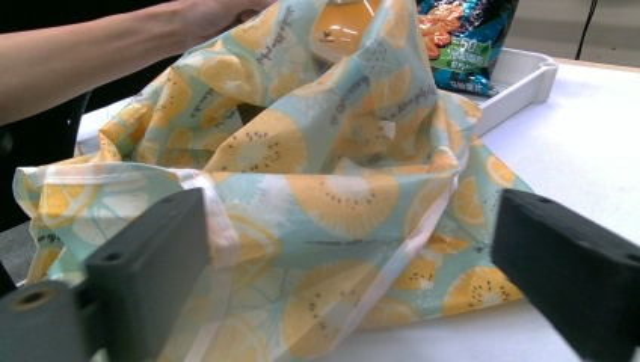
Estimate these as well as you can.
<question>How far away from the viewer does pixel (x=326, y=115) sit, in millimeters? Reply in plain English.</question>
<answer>From the lens, pixel (x=326, y=115) is about 149 millimeters away.</answer>
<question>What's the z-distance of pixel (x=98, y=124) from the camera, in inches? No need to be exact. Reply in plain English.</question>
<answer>Pixel (x=98, y=124) appears at a camera distance of 19 inches.</answer>
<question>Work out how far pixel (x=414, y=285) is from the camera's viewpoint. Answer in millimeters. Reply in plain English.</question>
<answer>From the lens, pixel (x=414, y=285) is about 173 millimeters away.</answer>
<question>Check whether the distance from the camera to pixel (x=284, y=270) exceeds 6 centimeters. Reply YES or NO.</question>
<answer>YES</answer>
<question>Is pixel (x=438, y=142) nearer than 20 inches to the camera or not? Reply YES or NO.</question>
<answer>YES</answer>
